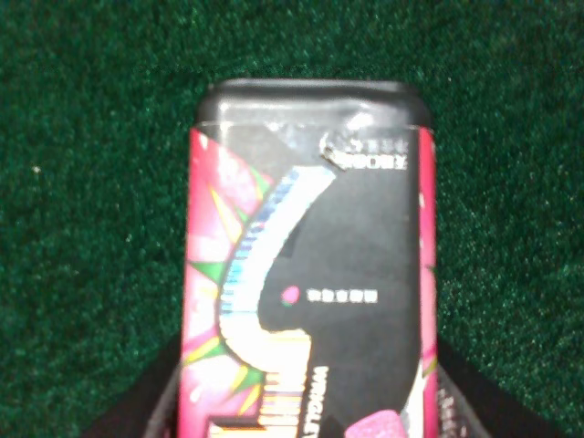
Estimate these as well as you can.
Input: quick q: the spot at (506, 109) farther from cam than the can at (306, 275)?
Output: Yes
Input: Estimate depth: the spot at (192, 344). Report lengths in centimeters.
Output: 8.2 centimetres
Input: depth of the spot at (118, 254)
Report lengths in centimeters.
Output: 12.8 centimetres
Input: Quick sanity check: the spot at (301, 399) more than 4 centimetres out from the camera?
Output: Yes
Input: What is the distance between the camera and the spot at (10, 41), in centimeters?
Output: 13.3 centimetres
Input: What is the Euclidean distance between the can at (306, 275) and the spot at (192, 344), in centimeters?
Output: 2.0 centimetres
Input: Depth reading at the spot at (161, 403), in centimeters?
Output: 7.8 centimetres
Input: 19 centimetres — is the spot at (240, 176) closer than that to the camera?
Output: Yes
